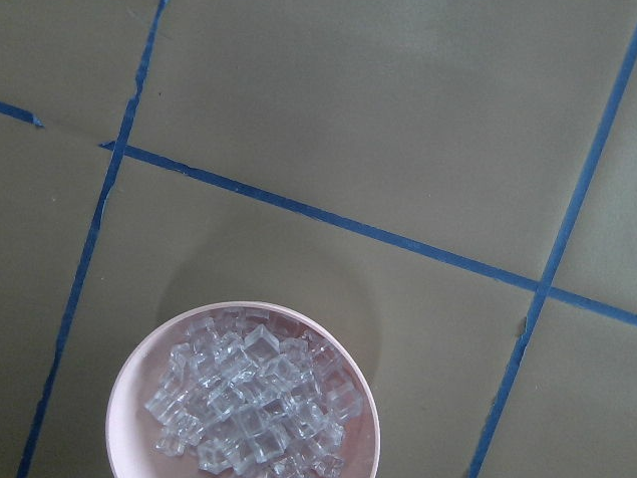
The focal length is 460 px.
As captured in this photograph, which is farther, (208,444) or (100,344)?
(100,344)

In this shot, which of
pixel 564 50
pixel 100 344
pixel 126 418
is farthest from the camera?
pixel 100 344

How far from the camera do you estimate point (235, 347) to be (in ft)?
1.188

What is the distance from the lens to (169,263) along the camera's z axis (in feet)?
1.420

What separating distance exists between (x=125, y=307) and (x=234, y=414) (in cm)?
15.3

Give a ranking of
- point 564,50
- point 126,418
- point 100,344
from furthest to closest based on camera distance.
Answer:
point 100,344 > point 564,50 > point 126,418

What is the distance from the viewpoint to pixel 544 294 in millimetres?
418

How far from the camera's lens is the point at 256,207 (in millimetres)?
425

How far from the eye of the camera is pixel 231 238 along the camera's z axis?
0.428 meters

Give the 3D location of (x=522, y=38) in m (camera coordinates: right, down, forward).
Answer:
(0.178, -0.175, 0.403)

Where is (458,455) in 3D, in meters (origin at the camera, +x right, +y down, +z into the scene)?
(0.131, 0.201, 0.433)

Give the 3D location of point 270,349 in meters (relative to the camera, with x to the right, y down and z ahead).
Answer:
(-0.038, 0.088, 0.367)

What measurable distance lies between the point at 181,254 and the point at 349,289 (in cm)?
16.0

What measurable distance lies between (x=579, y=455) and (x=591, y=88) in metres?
0.332

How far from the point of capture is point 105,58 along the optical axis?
42.1cm

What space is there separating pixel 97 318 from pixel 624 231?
0.489 m

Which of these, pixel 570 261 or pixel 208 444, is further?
pixel 570 261

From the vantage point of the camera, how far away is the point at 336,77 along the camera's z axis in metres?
0.413

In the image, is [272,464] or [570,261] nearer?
[272,464]

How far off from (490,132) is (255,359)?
279 mm

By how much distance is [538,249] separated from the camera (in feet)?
1.363

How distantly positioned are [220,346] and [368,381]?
0.480 feet

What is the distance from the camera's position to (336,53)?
0.411 meters
